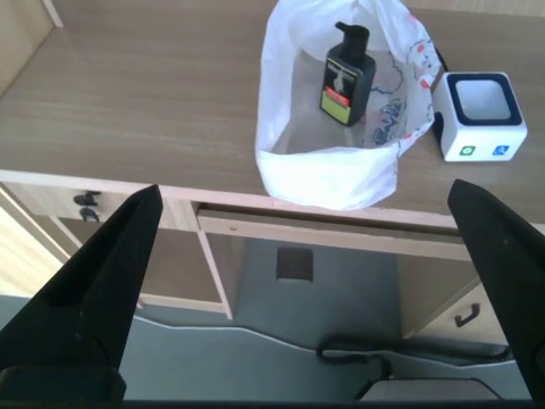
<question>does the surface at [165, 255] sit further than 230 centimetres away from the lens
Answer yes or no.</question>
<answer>no</answer>
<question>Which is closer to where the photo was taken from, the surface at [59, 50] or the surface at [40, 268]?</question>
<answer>surface at [59, 50]</answer>
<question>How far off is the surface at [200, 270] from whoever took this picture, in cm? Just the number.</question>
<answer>105.1</answer>
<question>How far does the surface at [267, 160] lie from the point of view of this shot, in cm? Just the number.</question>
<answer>39.3</answer>
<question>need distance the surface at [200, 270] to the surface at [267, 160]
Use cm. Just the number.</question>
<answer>72.5</answer>
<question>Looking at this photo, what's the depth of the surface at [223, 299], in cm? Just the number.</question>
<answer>94.2</answer>
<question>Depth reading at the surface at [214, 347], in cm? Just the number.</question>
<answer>105.8</answer>
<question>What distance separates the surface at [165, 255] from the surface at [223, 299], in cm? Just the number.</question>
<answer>24.1</answer>
